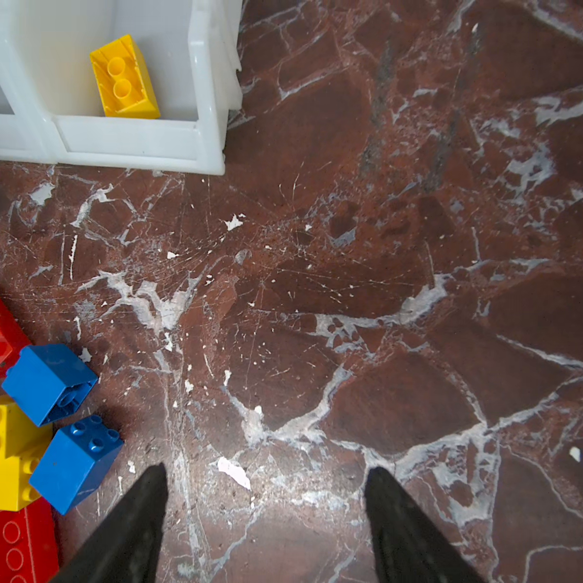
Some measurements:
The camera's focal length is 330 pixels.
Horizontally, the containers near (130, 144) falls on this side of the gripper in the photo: left
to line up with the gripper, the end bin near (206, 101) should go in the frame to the right.
